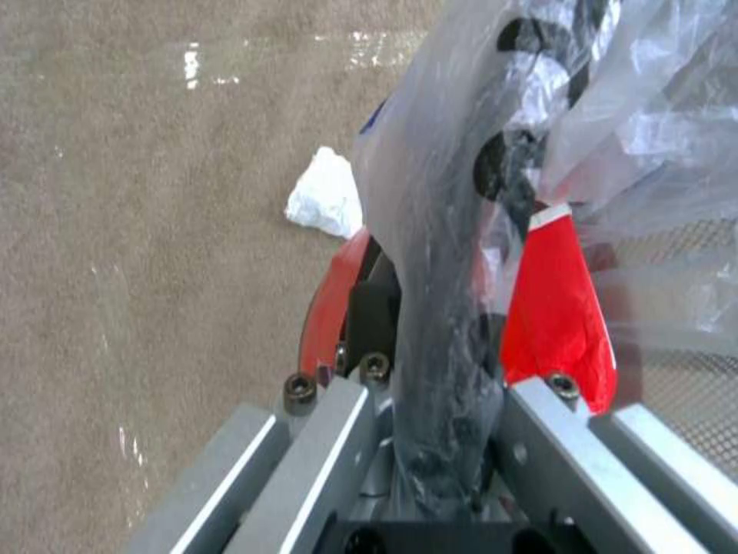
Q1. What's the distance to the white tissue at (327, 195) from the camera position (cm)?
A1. The camera is 46.5 cm from the white tissue at (327, 195).

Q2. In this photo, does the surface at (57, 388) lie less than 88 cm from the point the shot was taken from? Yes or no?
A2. Yes.

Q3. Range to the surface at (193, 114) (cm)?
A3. Its depth is about 43.8 cm.

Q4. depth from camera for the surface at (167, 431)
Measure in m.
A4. Around 0.393 m.

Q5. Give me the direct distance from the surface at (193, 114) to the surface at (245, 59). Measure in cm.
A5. The distance is about 8.7 cm.

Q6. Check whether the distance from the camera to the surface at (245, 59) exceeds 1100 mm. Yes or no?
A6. No.

